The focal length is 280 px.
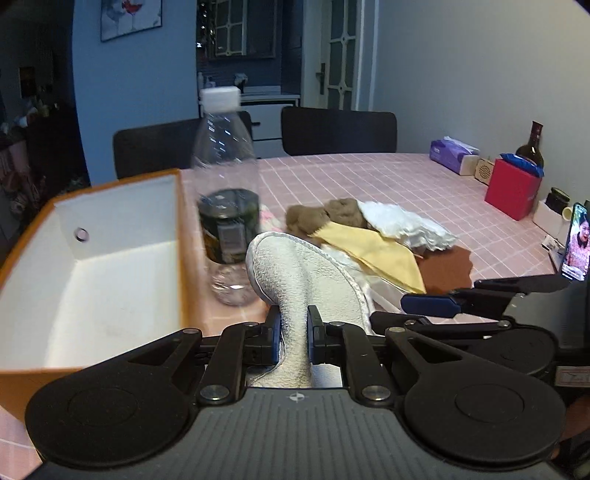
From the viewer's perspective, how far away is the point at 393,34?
91.7 centimetres

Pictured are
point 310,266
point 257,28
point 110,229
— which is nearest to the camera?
point 310,266

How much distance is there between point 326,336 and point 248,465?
7.2 centimetres

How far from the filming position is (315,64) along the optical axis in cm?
174.3

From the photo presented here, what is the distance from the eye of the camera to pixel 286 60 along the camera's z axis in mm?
2029

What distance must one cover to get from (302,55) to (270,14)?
71.2cm

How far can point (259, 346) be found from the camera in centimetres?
9.5

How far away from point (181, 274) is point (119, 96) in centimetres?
193.0

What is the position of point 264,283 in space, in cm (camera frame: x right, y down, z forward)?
(-2.1, 2.3, 16.4)

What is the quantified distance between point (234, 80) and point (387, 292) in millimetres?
2448

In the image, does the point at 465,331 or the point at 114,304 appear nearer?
the point at 465,331

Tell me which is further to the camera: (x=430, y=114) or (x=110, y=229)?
(x=430, y=114)

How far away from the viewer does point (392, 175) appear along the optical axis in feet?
2.264

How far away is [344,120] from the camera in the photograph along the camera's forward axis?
2.731ft

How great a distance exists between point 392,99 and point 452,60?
397mm

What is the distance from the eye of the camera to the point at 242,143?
0.232m

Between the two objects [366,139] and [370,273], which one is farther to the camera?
[366,139]

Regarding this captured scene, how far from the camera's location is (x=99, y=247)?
0.351 metres

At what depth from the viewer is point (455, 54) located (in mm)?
677

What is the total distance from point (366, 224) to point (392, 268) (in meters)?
0.131

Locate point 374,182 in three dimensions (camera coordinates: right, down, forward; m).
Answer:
(0.184, -0.154, 0.643)

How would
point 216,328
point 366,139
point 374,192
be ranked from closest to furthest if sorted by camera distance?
1. point 216,328
2. point 374,192
3. point 366,139

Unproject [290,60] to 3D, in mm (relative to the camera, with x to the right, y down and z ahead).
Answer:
(-78, -1562, 1963)
